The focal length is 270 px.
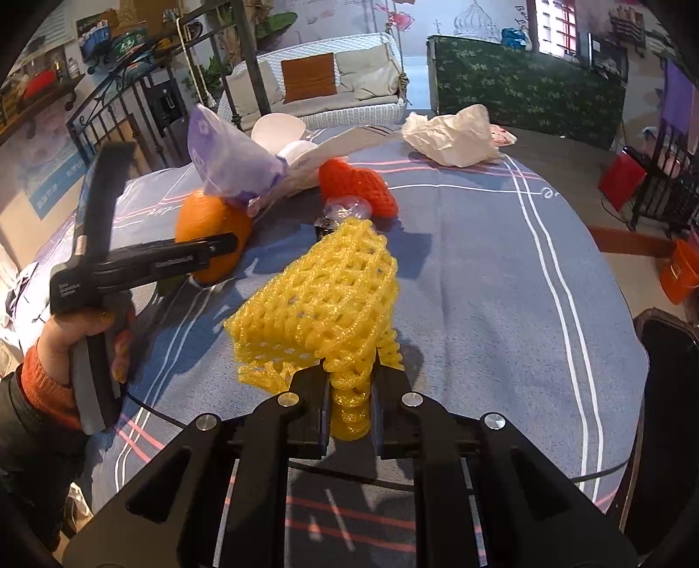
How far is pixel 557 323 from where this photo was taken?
14.1cm

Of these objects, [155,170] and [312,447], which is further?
[155,170]

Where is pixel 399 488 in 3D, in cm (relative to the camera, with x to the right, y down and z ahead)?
(2.3, 9.8, 10.0)

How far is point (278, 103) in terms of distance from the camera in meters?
1.451

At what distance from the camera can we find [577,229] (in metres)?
0.198

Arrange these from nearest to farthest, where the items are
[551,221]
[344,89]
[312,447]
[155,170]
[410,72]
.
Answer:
[312,447]
[551,221]
[155,170]
[344,89]
[410,72]

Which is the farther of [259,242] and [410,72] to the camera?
[410,72]

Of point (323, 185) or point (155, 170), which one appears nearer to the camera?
point (323, 185)

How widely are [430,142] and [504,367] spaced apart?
24.5 cm

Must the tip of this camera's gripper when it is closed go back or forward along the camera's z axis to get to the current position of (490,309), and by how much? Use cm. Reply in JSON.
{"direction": "forward", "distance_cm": 3.1}

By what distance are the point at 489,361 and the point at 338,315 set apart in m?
0.101

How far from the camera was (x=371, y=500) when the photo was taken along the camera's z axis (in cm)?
9.7

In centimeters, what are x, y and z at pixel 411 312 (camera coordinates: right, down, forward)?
(3.9, 1.8, 17.1)

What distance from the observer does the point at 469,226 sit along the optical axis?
0.220 meters

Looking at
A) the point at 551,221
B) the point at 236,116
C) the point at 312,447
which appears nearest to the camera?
the point at 312,447

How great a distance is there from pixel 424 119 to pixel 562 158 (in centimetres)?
179.5

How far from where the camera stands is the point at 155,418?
0.134 m

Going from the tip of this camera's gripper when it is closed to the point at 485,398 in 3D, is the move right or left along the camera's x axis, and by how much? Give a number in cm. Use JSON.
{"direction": "right", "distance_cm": 7.1}

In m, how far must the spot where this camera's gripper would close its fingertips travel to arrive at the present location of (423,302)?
0.069

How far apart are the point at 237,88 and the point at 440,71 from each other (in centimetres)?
146.3

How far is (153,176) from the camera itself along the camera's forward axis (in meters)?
0.547

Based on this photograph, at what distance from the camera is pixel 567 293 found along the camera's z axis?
0.509 ft

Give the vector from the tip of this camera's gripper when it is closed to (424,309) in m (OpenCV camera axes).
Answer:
(0.046, -0.020, 0.040)

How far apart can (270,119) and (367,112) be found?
106.9 cm

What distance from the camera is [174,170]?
0.522 metres

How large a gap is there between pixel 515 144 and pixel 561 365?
1867 millimetres

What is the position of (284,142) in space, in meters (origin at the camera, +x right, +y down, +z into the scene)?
(-0.085, -0.179, 0.301)
